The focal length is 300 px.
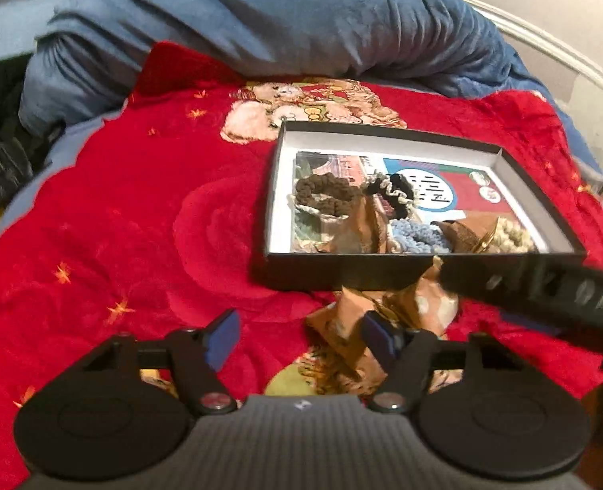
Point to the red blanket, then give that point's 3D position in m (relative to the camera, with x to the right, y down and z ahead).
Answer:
(147, 229), at (-0.137, -0.014, 0.240)

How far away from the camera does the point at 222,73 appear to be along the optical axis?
503 millimetres

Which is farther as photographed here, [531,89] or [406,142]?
[531,89]

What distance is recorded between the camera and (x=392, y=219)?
0.258 metres

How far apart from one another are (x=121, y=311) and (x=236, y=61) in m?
0.508

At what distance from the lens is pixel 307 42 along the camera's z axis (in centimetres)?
47.7

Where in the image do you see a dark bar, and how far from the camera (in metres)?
[545, 288], 0.087 metres

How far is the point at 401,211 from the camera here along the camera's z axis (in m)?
0.259

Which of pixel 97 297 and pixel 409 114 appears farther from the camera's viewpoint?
pixel 409 114

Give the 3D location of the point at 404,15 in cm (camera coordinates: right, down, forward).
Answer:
(21.5, -48.3, 45.8)

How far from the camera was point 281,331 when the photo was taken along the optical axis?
0.644 feet

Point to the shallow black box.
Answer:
[422,268]

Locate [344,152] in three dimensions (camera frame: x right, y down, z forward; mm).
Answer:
(54, -114, 354)

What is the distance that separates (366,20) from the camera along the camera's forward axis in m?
0.456

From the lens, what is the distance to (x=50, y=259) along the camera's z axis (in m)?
0.209

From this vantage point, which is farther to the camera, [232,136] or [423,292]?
[232,136]

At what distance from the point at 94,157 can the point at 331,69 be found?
490mm

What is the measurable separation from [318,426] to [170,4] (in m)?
0.608

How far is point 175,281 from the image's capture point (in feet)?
0.679

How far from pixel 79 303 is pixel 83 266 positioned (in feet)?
0.121
